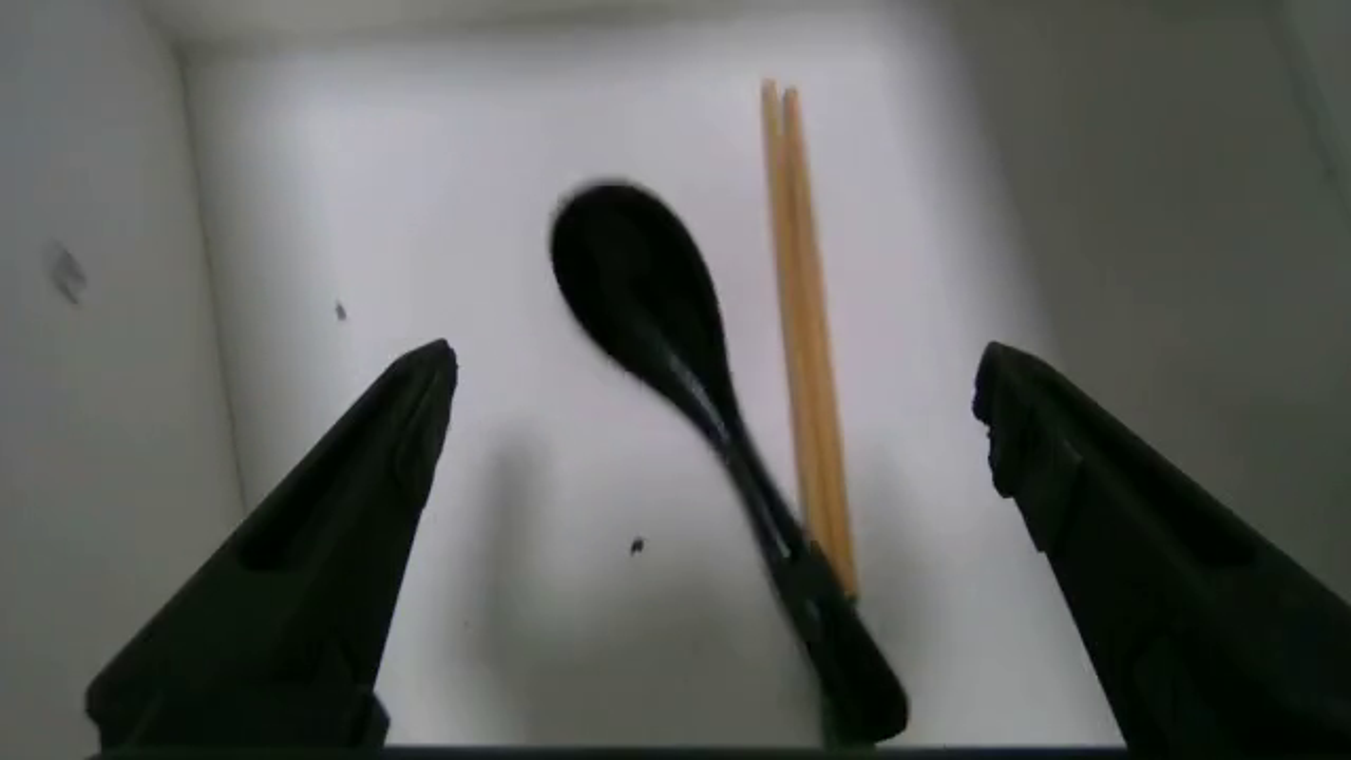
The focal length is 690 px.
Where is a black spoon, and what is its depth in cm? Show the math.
Position in the image: (636, 283)
Edge pixels: (581, 193), (907, 716)
Span in the image = sqrt((907 - 581)^2 + (716 - 193)^2) = 616 px
True span: about 17.9 cm
Distance = focal length * true span / span in the image = 690 * 17.9 / 616 = 20.1 cm
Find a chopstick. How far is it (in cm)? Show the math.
Position in the image: (824, 495)
Edge pixels: (778, 88), (831, 562)
Span in the image = sqrt((831 - 778)^2 + (562 - 88)^2) = 477 px
True span: about 15.4 cm
Distance = focal length * true span / span in the image = 690 * 15.4 / 477 = 22.3 cm
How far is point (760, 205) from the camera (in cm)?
21.9
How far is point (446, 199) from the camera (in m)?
0.20
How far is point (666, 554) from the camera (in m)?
0.20
